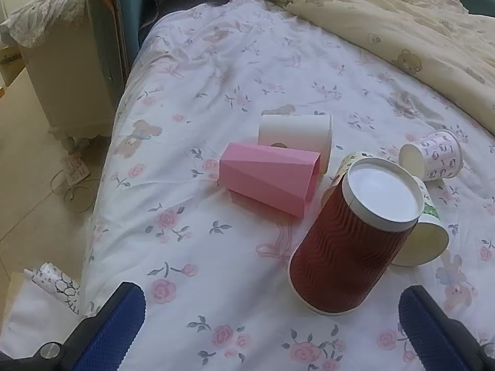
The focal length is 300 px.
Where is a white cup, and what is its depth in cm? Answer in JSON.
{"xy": [294, 133], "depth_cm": 32.4}
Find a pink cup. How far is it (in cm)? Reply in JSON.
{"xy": [269, 182], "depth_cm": 28.8}
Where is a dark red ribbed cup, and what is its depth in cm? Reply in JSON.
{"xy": [347, 248], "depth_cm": 20.0}
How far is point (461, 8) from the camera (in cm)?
94.5
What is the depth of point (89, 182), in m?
0.878
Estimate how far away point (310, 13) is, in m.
0.661
